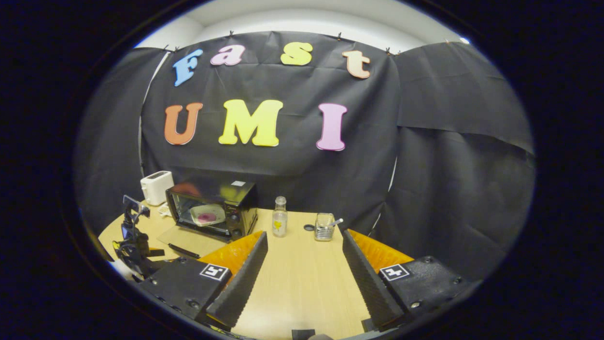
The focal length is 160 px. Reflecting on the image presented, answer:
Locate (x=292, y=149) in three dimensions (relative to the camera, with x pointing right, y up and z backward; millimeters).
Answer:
(-51, 121, -813)

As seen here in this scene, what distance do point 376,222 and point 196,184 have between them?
42.68 inches

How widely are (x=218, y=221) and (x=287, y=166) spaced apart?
0.472 metres

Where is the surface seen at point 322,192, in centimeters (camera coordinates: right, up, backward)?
(11.7, -14.3, -85.3)

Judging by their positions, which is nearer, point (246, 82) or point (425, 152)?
point (425, 152)

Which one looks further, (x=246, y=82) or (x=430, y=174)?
(x=246, y=82)

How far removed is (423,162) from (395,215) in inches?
15.04

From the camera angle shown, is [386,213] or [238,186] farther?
[386,213]

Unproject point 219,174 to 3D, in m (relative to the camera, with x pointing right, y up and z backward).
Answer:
(-0.464, -0.027, -0.777)

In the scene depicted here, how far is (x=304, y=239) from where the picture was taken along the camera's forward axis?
23.22 inches

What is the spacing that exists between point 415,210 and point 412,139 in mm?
428

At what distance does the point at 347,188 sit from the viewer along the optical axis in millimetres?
848

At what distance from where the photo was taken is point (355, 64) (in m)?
0.726

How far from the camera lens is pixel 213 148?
746 millimetres

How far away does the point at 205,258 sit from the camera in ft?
0.253

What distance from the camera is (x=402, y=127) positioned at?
74.5cm

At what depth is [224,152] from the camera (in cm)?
77.5

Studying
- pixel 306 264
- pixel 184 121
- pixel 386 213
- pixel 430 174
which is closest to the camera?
pixel 306 264

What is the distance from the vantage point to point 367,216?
885 millimetres

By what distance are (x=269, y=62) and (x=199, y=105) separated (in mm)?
518

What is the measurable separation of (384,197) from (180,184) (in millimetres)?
1136

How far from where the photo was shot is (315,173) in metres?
0.834

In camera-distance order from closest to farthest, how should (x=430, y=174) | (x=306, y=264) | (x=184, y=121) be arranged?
(x=306, y=264), (x=430, y=174), (x=184, y=121)
